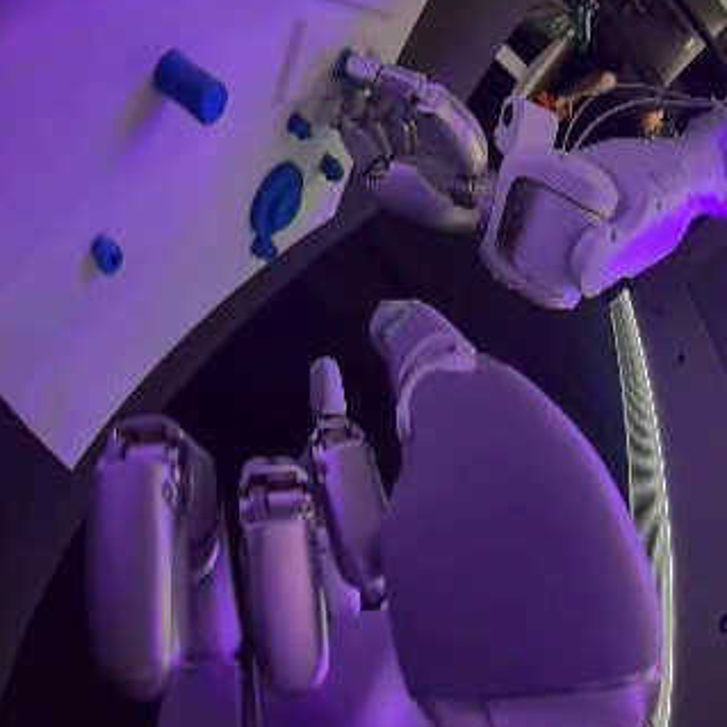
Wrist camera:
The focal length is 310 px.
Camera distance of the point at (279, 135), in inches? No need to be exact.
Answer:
approx. 9 inches
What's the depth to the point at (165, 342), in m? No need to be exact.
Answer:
approx. 0.25 meters
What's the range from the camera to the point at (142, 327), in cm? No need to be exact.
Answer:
approx. 21 centimeters
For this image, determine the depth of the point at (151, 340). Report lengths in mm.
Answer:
approx. 231 millimeters
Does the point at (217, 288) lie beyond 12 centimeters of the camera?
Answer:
yes
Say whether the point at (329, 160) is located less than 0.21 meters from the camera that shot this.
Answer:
no
